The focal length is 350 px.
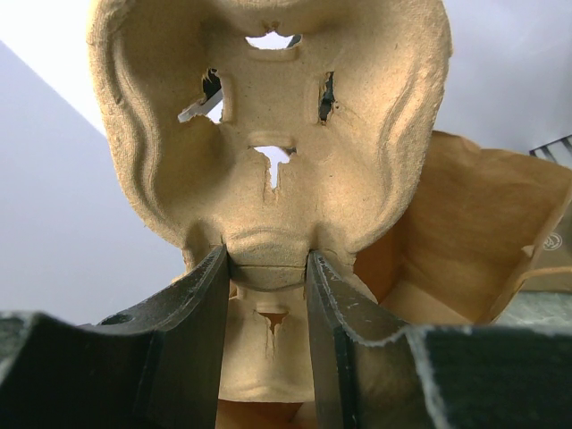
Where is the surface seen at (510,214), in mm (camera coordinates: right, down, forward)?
(186, -1, 285)

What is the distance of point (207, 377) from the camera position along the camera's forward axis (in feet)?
0.328

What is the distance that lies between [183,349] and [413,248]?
0.398 meters

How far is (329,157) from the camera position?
0.150 m

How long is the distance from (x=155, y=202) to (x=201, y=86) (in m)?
0.048

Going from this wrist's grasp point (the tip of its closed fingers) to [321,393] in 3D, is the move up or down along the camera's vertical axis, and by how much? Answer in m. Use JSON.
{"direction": "down", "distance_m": 0.030}

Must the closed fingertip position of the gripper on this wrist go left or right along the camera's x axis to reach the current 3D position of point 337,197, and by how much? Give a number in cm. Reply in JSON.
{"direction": "right", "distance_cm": 2.7}

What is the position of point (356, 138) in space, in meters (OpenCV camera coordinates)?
(0.026, -0.029, 0.128)

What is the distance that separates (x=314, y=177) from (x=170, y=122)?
2.47 inches

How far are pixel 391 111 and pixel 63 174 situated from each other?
731 millimetres

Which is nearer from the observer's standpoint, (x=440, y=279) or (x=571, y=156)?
(x=440, y=279)

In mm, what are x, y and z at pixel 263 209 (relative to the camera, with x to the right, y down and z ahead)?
(-9, -3, 141)

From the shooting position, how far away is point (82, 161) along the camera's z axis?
0.710 m

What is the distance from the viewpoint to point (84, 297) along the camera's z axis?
2.128 ft

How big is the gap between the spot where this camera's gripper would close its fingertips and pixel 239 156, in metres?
0.046

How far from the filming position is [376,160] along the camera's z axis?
0.120 m

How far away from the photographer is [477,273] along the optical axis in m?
0.375

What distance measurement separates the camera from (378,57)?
0.362 feet

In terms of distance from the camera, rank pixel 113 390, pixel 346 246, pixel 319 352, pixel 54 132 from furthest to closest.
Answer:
pixel 54 132
pixel 346 246
pixel 319 352
pixel 113 390

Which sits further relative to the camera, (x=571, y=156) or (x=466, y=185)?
(x=571, y=156)

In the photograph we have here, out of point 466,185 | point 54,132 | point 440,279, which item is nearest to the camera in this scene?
point 466,185

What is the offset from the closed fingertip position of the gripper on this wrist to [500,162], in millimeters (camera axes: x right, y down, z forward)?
(166, -58, 107)

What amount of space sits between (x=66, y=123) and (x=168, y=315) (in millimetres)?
779

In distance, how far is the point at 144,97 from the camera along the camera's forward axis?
105 mm

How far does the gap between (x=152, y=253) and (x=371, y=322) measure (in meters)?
0.781

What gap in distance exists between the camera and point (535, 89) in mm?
543

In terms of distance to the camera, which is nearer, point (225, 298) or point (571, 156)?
point (225, 298)
